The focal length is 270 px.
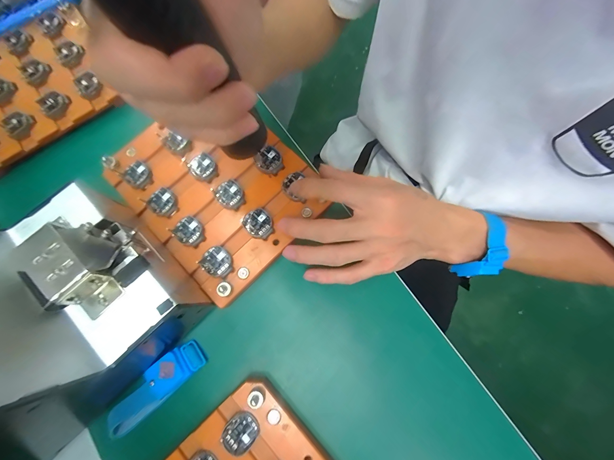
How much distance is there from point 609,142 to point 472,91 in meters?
0.097

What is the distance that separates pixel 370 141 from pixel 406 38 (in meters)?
0.196

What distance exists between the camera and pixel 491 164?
9.82 inches

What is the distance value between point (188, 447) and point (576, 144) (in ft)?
1.182

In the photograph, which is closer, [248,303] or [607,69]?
[607,69]

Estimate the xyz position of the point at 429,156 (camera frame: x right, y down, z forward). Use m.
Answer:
(0.136, -0.081, 0.304)

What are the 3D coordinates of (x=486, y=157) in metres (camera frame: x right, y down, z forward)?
(0.164, -0.066, 0.251)

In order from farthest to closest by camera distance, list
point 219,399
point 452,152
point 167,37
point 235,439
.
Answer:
point 452,152 > point 219,399 > point 235,439 > point 167,37

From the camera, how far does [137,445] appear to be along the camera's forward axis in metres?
0.230

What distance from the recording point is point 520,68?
0.192 metres

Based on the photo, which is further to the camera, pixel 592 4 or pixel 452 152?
pixel 452 152

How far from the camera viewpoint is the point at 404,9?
8.88 inches

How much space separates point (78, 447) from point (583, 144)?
1.444 feet

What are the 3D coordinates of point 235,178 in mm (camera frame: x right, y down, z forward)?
(-69, -49, 264)

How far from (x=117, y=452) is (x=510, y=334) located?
3.877ft

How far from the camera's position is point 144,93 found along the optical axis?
113 millimetres

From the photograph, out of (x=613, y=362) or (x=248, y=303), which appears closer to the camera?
(x=248, y=303)

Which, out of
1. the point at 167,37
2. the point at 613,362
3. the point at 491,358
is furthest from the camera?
the point at 613,362

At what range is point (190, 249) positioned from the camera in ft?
0.810

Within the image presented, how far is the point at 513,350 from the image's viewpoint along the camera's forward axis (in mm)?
965

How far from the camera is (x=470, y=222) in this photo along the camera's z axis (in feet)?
0.827

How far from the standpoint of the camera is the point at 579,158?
191 millimetres

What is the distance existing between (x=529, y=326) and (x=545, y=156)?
108.2cm
